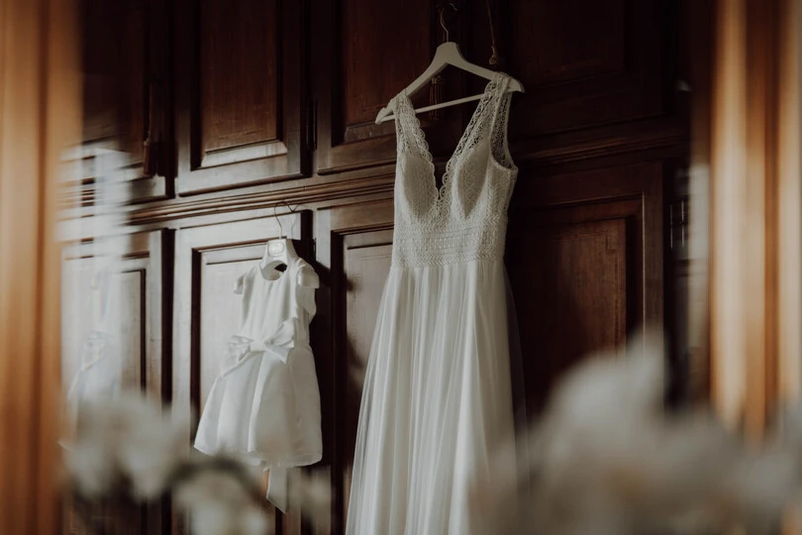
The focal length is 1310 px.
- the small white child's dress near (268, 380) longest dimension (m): 0.57
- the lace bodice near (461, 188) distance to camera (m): 2.86
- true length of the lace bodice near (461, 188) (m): 0.44
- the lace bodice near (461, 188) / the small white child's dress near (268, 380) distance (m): 0.67
